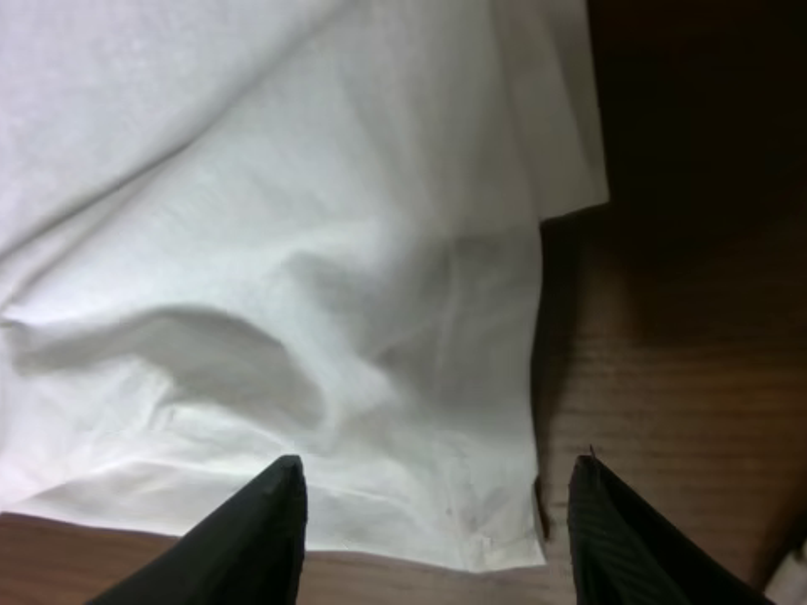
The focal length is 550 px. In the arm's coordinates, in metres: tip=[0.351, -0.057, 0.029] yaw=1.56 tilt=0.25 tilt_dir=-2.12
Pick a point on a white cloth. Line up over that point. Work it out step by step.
White cloth: at (234, 185)
Going straight down, the gripper lands at: (469, 404)
Gap right in the picture ≈ -0.055 m
Gap up in the picture ≈ 0.049 m
Picture right, in the arm's axes = (cos(yaw), sin(yaw)) = (cos(1.56), sin(1.56)) = (0.011, 1.000)
Picture up, in the arm's axes = (-sin(yaw), cos(yaw)) = (-1.000, 0.011)
Move = gap right × picture right + gap up × picture up = -0.055 × (0.011, 1.000) + 0.049 × (-1.000, 0.011) = (-0.050, -0.054) m
Goal = tip + move = (0.351, -0.057) + (-0.050, -0.054) = (0.301, -0.111) m
Length of the move = √((-0.050)² + (-0.054)²) = 0.074 m
Lined up to begin with (within 0.02 m)? 0.074 ≥ 0.02, so no
